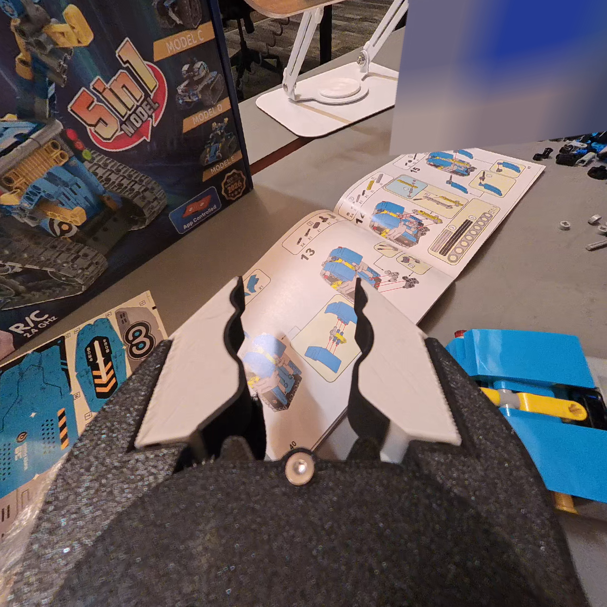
<question>Depth estimate for the spot at pixel (165, 341), please. (in mm) Leave out the unit.</question>
<answer>90</answer>
<question>Give me the depth of the spot at pixel (535, 253). (in mm) Leave out the unit.</question>
<answer>210</answer>
<question>What's the front-to-back distance from the open booklet near (387, 249) to the spot at pixel (267, 112), relative to the camera in mm? Leave out the unit.</question>
<answer>171</answer>
<question>Is the gap between the camera and the spot at pixel (278, 45) smaller than 5000 mm? Return a boolean.</question>
<answer>true</answer>
<question>If you measured straight from the spot at pixel (278, 45) to the open booklet near (387, 249) with a ruler, what would you get in mm? Leave out the unit.</question>
<answer>3332</answer>
<question>So how far away from us is the spot at pixel (582, 234) in this picture in mm? Leave out the unit.</question>
<answer>215</answer>
<question>depth from camera for the spot at pixel (352, 228)
(in mm) Leave out the unit.</question>
<answer>218</answer>
<question>Estimate depth: the spot at pixel (440, 262). (in mm) Leave out the unit.</question>
<answer>206</answer>
